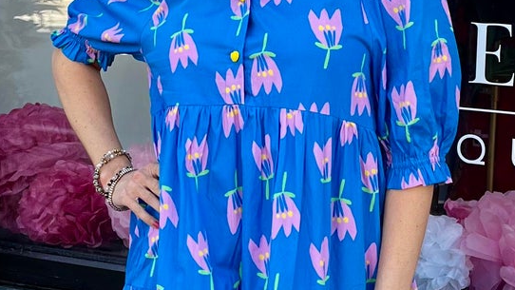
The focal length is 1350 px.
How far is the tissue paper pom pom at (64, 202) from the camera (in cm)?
332.8
